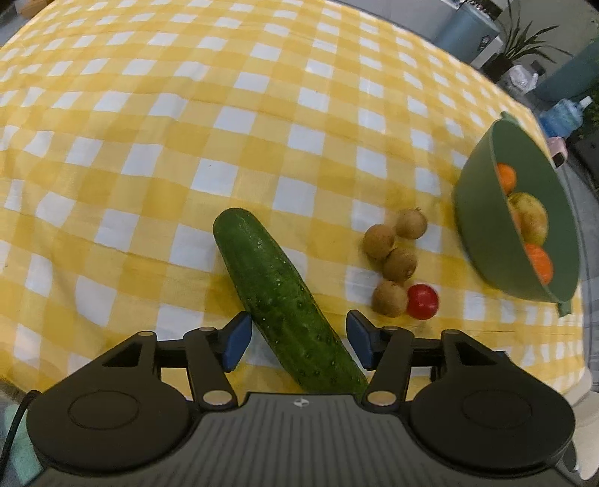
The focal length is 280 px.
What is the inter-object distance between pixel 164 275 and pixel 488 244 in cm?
25.2

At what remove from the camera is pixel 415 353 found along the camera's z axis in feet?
0.294

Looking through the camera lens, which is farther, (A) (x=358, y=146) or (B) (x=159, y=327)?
(A) (x=358, y=146)

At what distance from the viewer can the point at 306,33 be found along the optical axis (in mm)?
275

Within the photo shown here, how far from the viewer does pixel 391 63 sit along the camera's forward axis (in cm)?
30.3

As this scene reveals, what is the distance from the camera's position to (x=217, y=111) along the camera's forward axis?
0.211 m

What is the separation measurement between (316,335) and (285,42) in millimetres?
311

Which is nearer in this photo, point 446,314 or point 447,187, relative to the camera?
point 446,314

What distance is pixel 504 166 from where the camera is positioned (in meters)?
0.244

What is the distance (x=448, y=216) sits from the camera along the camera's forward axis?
0.247 m

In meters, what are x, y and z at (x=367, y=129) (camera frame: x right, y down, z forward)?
(0.066, -0.119, 0.250)

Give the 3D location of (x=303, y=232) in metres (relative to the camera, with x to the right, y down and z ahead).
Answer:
(0.002, -0.013, 0.203)

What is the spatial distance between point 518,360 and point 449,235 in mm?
184

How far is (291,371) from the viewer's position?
0.144 meters

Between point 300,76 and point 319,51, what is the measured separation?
0.065m

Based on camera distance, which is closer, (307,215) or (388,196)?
(307,215)

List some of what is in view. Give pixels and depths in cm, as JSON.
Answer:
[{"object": "cucumber", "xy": [285, 300], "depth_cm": 14.5}, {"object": "checked tablecloth", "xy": [150, 150], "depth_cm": 18.6}]

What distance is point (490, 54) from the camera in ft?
3.739
